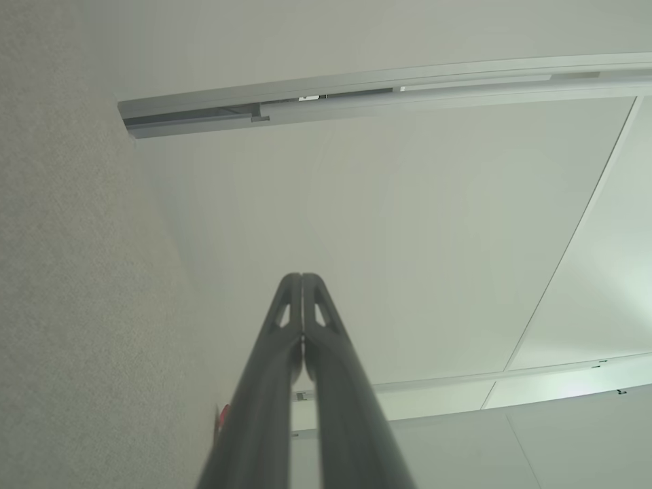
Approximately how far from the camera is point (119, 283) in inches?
10.52

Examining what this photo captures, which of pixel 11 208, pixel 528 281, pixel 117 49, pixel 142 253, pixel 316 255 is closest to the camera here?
pixel 11 208

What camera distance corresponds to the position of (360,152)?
694mm

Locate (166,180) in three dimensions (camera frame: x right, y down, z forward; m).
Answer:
(-0.328, -0.133, 0.673)

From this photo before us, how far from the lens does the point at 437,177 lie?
0.75m

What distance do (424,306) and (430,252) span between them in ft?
0.66

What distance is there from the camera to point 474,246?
881 millimetres

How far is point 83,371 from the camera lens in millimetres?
206

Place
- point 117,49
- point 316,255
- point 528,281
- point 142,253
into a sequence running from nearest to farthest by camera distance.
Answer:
point 142,253 → point 117,49 → point 316,255 → point 528,281

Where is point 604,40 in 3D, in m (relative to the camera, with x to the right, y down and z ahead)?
(0.512, -0.375, 0.623)

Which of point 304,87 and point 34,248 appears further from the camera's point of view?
point 304,87

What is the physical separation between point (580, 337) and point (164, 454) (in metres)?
1.38

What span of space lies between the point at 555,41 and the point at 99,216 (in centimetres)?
77.4

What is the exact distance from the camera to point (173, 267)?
1.345 ft

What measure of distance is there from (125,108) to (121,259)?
43.3cm

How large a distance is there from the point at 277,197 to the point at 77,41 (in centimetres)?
48.5

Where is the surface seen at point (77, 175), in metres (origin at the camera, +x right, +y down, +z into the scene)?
(-0.180, -0.051, 0.231)

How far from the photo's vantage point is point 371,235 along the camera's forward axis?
0.82 meters

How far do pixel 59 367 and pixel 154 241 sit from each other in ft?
0.64

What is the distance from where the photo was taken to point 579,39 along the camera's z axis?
0.62 metres

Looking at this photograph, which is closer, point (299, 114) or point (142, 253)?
point (142, 253)

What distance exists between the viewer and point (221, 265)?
81.8 centimetres
